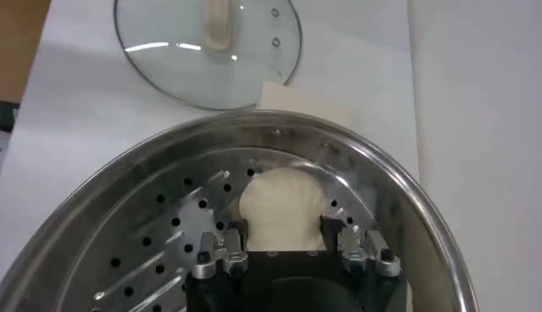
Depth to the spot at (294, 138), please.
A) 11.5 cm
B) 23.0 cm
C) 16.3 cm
B

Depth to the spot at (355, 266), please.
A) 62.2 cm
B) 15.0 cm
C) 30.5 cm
B

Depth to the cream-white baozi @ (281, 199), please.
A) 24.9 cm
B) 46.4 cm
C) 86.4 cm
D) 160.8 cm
A

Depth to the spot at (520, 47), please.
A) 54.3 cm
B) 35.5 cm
A

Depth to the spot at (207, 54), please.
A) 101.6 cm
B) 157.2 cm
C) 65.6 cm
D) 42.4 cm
D

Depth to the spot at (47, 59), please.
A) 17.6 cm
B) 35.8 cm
B

